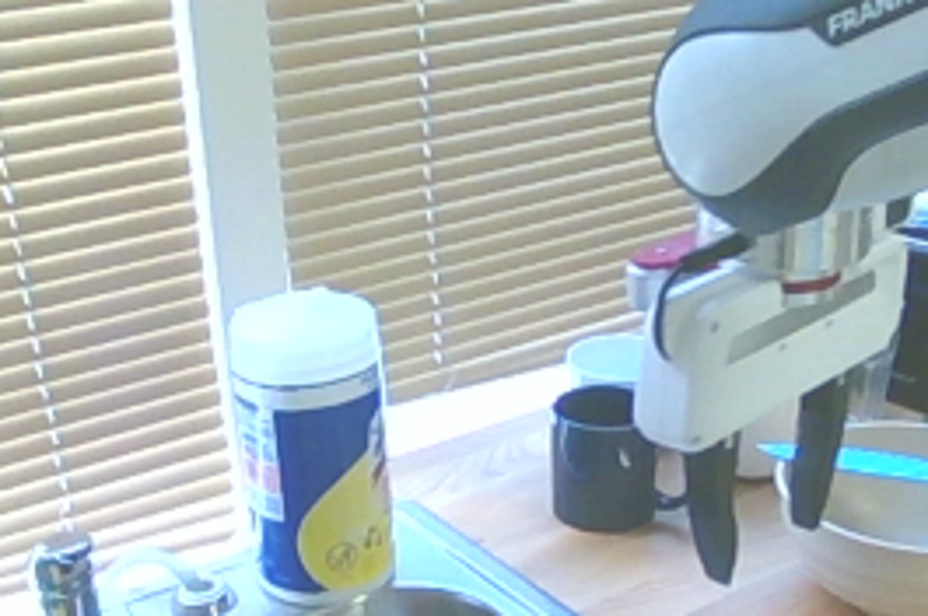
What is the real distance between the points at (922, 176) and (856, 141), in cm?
8.2
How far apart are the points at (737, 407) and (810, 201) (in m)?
0.166
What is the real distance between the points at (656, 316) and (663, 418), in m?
0.053
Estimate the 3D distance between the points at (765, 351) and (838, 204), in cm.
14.3
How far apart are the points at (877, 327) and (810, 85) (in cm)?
29.7
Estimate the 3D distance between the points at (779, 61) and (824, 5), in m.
0.028
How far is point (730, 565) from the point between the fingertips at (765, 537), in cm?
5.1
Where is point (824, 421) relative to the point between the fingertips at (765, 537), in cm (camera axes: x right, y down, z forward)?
3.2, -6.5, -0.6
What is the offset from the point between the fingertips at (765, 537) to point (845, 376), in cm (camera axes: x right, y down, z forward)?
4.4, -9.1, -0.5
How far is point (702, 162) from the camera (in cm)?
56.2
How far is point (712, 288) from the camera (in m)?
0.674
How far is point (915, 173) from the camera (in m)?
0.575
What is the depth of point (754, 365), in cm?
70.2
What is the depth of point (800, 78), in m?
0.520
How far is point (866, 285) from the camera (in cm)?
76.5
